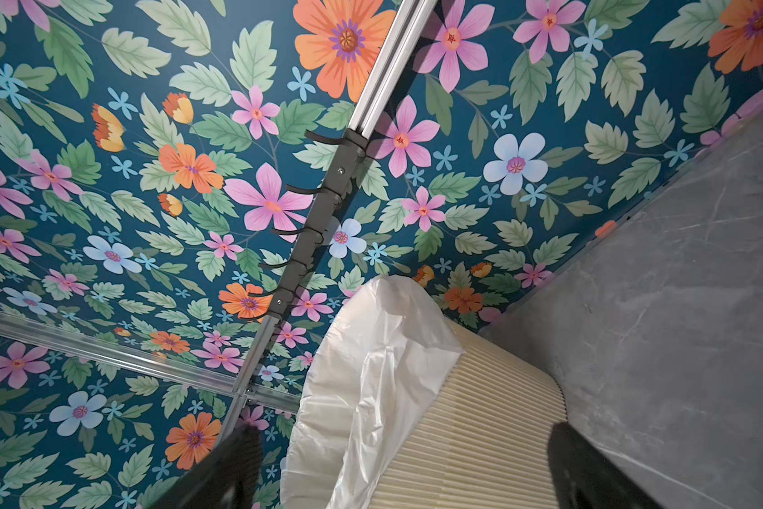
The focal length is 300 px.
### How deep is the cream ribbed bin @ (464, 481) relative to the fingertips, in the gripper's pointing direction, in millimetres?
119

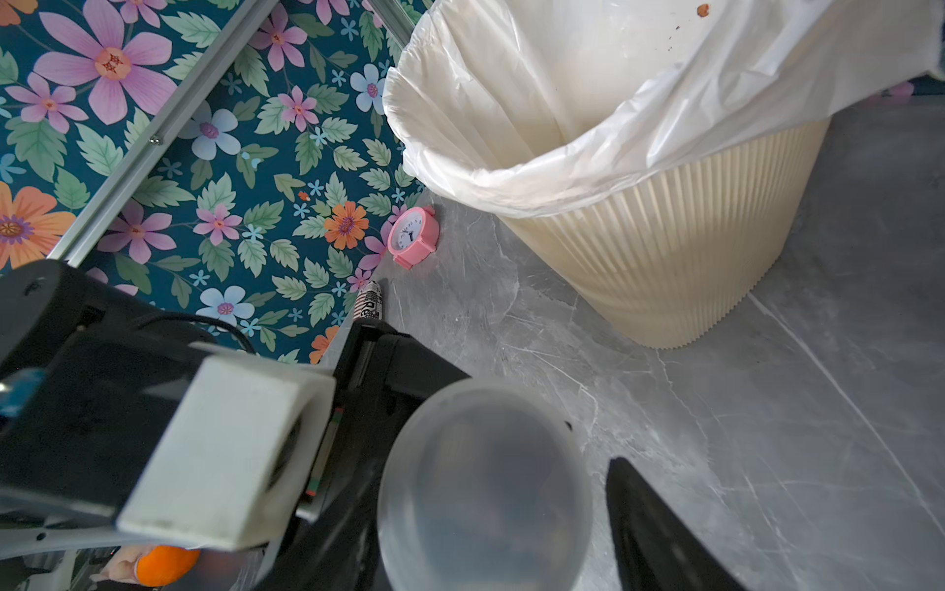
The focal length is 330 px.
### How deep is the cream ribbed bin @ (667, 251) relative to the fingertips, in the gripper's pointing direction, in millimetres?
119

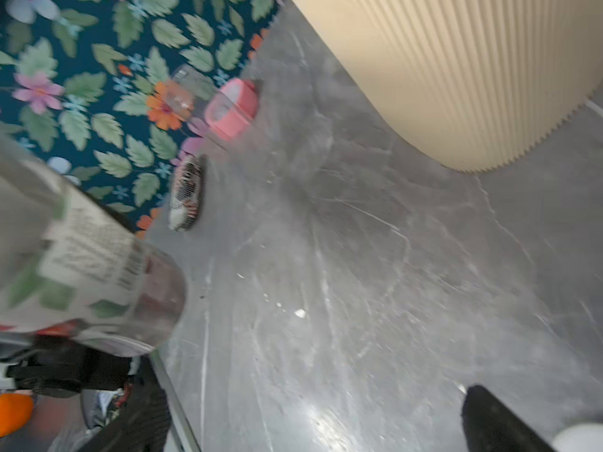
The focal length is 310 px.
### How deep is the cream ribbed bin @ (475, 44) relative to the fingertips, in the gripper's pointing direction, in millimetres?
143

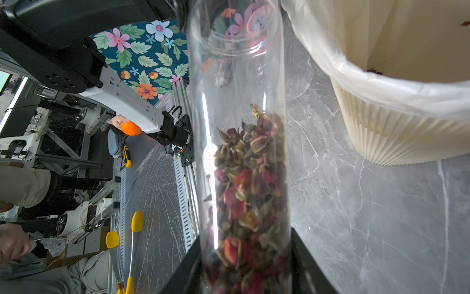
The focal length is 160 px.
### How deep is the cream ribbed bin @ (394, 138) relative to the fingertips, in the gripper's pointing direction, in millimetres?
76

